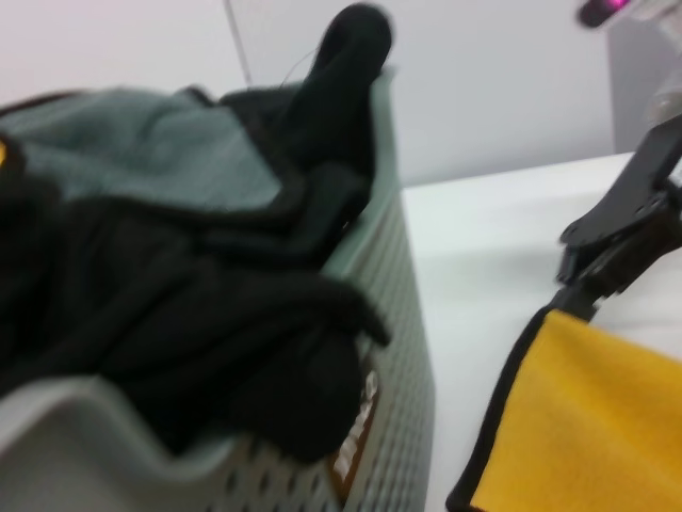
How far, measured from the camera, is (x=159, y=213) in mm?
163

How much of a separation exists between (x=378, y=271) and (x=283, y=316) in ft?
0.348

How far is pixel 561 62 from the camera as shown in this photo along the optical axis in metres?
0.716

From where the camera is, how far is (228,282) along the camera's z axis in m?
0.133

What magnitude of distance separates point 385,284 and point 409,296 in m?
0.050

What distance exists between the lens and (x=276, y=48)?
2.453ft

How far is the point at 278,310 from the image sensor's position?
132 millimetres

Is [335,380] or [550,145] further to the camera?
[550,145]

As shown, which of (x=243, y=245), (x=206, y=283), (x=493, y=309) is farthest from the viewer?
(x=493, y=309)

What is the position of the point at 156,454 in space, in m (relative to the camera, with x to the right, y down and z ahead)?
(-0.032, 0.036, 0.119)

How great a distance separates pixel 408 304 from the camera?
293mm

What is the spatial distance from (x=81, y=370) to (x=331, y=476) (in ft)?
0.346

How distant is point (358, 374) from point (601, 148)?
70.0cm

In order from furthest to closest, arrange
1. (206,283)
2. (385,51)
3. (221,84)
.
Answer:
(221,84) → (385,51) → (206,283)

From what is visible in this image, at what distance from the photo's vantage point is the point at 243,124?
286 mm

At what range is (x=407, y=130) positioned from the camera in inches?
30.22

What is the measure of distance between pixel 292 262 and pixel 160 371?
62 millimetres

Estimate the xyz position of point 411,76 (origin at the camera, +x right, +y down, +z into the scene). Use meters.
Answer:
(0.089, -0.208, 0.740)

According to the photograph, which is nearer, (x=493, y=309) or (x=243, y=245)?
(x=243, y=245)

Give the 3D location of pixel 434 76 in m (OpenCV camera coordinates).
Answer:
(0.114, -0.207, 0.738)

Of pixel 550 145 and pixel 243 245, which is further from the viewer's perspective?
pixel 550 145

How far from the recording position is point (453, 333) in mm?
443

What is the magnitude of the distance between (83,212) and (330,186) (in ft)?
0.295
